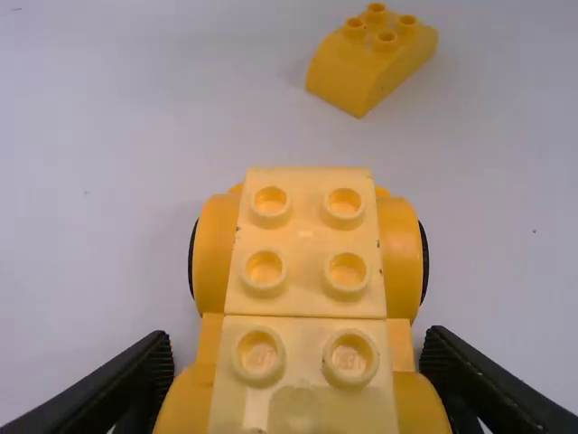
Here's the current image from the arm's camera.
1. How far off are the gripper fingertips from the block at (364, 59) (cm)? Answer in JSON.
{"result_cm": 11}
